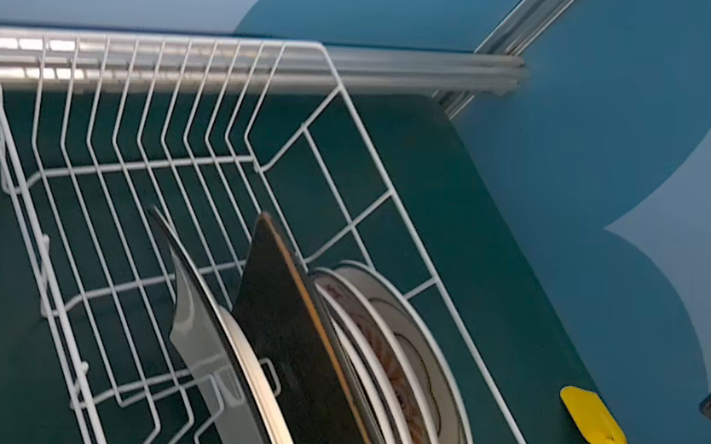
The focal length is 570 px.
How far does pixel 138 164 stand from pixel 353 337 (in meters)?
0.289

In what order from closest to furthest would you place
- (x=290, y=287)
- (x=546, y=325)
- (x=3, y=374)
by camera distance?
(x=290, y=287) < (x=3, y=374) < (x=546, y=325)

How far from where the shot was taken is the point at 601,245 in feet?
2.781

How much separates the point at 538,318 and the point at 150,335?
52.7cm

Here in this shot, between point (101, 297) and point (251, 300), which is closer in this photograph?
point (251, 300)

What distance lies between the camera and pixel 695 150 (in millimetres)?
787

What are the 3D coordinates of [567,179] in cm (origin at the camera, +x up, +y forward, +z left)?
(4.1, 86.9, -25.4)

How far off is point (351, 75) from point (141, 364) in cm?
39.4

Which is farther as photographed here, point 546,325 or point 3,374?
point 546,325

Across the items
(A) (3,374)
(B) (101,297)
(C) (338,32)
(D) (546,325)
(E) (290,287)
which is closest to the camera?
(E) (290,287)

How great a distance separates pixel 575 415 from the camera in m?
0.732

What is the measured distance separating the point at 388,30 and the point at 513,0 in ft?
0.596

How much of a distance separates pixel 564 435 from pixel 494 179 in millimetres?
355

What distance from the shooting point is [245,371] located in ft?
0.808

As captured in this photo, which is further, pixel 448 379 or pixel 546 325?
pixel 546 325

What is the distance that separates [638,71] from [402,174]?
274 millimetres

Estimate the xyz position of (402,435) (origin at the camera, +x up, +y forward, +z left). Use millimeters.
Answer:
(-111, 324, -24)

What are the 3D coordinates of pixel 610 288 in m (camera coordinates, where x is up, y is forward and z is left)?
(-0.088, 0.845, -0.304)

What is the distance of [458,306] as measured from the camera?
2.363ft

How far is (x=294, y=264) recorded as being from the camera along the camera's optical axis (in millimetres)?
298

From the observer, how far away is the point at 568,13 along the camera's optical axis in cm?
86.0

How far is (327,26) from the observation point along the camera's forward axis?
0.680 metres

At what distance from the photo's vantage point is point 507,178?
91.9 centimetres
